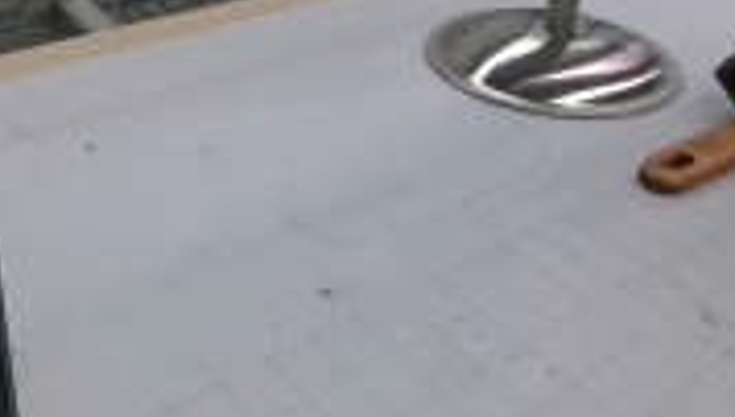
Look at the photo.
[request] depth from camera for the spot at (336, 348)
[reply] About 32.4 centimetres
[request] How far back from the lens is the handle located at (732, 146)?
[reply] About 44.4 centimetres
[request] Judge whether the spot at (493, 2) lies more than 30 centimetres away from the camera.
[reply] Yes
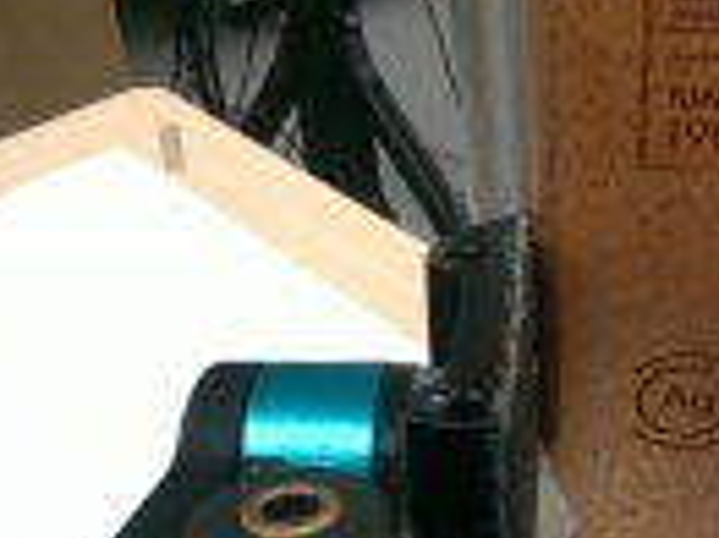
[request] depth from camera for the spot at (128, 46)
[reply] About 240.2 centimetres
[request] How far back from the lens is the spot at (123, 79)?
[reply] About 226.6 centimetres
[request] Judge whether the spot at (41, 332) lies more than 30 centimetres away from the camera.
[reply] Yes
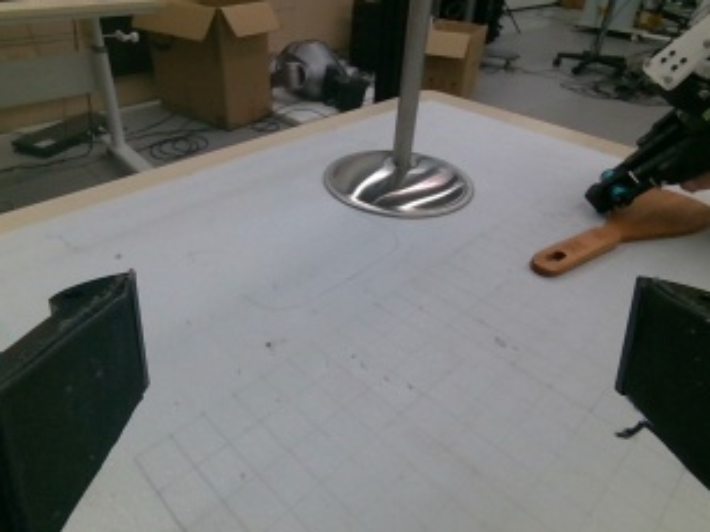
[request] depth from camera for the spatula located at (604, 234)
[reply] About 43.0 centimetres
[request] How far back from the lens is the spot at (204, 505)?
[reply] About 22.6 centimetres
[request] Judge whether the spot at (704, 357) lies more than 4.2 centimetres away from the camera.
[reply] Yes
